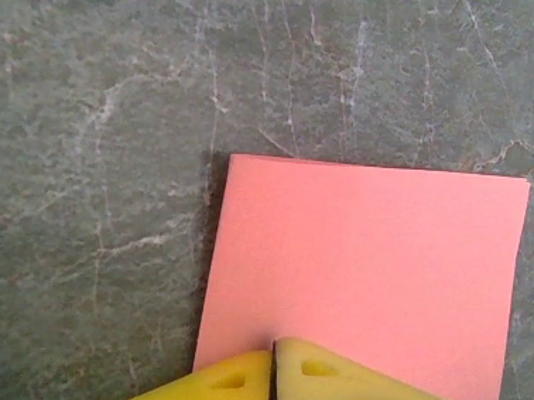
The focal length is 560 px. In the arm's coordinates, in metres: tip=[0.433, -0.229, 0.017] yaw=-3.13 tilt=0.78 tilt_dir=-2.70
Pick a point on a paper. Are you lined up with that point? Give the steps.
Paper: at (384, 266)
Going straight down, the gripper lands at: (270, 367)
Gap right in the image ≈ 0.026 m
Gap up in the image ≈ 0.013 m
Image right, in the arm's axes = (cos(yaw), sin(yaw)) = (cos(-3.13), sin(-3.13)) = (-1.000, -0.012)
Image up, in the arm's axes = (-sin(yaw), cos(yaw)) = (0.012, -1.000)
Move = gap right * image right + gap up * image up = 0.026 * (-1.000, -0.012) + 0.013 * (0.012, -1.000) = (-0.026, -0.013) m
Goal = tip + move = (0.433, -0.229) + (-0.026, -0.013) = (0.407, -0.242) m
Distance to move = sqrt((-0.026)^2 + (-0.013)^2) = 0.029 m
Lined up (within 0.02 m)? 0.029 >= 0.02, so no
